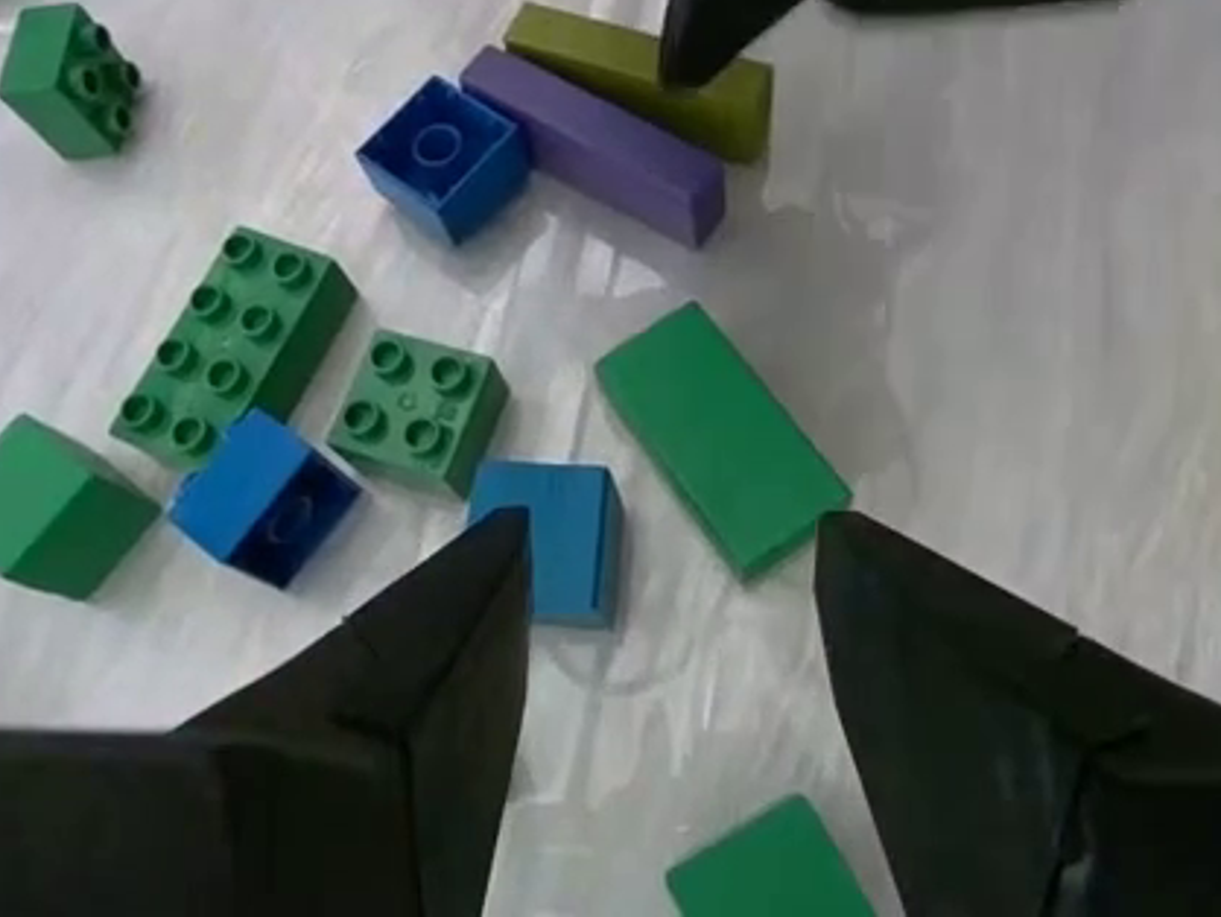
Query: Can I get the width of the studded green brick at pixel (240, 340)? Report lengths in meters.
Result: Roughly 0.036 meters
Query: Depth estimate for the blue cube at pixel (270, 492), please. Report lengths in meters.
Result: Roughly 0.204 meters
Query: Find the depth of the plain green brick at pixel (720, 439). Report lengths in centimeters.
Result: Roughly 21.2 centimeters
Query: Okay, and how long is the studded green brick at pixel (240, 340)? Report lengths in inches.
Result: Roughly 2.4 inches
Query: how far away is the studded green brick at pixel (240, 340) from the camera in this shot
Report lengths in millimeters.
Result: Roughly 234 millimeters
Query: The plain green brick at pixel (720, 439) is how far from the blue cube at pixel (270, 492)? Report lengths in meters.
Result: Roughly 0.099 meters
